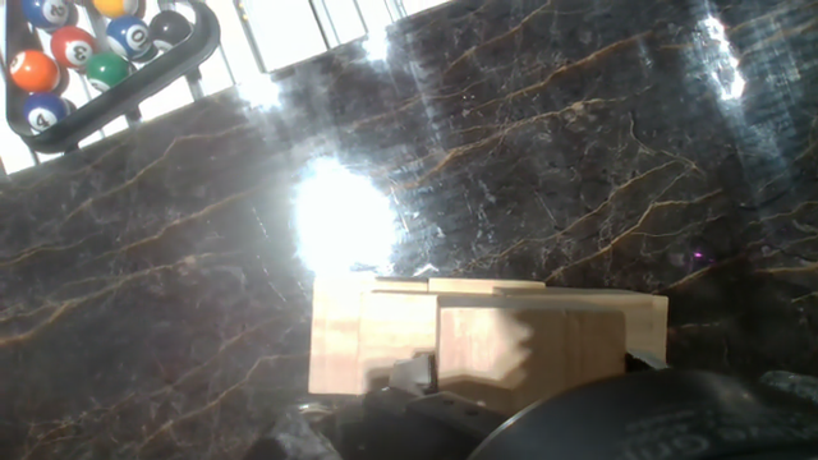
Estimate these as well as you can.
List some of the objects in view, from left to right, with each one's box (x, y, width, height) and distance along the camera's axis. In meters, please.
- black billiard ball rack: [5, 0, 215, 153]; 0.361 m
- billiard ball: [9, 50, 51, 42]; 0.349 m
- billiard ball: [24, 93, 46, 39]; 0.349 m
- billiard ball: [51, 26, 45, 43]; 0.350 m
- billiard ball: [86, 52, 46, 40]; 0.350 m
- billiard ball: [106, 15, 45, 44]; 0.348 m
- billiard ball: [150, 10, 42, 42]; 0.352 m

